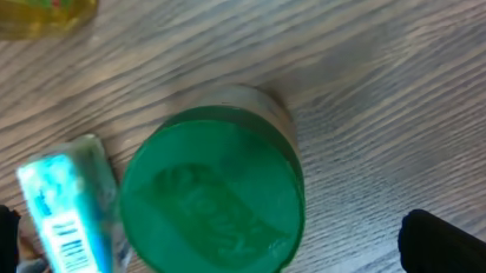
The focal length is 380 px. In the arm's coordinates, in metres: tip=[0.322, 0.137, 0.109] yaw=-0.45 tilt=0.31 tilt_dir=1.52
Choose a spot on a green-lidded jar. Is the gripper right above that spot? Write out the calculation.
Green-lidded jar: pixel (212, 199)
Where the gripper would land: (231, 175)
Gap right in the image ≈ -0.005 m
Gap up in the image ≈ -0.009 m
Image right, in the arm's axes = (cos(yaw), sin(yaw)) = (cos(-0.45), sin(-0.45)) = (0.900, -0.435)
Image up, in the arm's axes = (-sin(yaw), cos(yaw)) = (0.435, 0.900)
Move = gap right · image right + gap up · image up = -0.005 · (0.900, -0.435) + (-0.009) · (0.435, 0.900) = (-0.008, -0.006) m
New position = tip + move = (0.322, 0.137) + (-0.008, -0.006) = (0.314, 0.131) m
Length of the move = √((-0.008)² + (-0.006)²) = 0.010 m
Lined up (within 0.02 m)? 0.010 < 0.02, so yes
